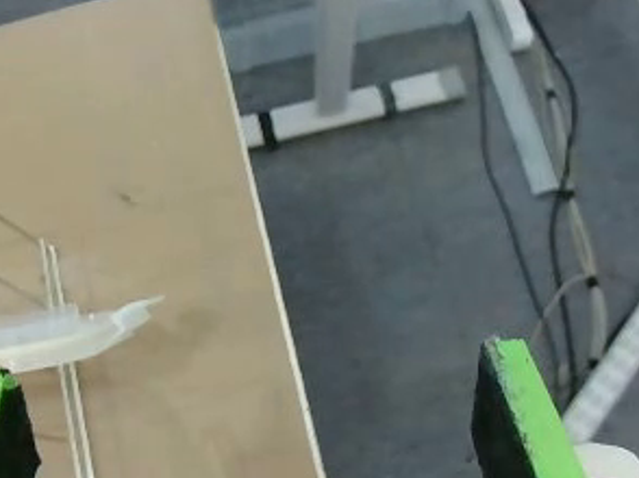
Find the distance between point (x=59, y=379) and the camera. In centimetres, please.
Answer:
41 cm
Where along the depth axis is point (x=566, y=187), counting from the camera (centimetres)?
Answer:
139 cm
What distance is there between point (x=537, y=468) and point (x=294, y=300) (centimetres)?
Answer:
123 cm
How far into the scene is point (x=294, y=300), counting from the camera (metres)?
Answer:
1.33 m
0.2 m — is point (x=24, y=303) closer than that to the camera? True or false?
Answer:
false
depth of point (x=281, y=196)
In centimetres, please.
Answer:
138 cm
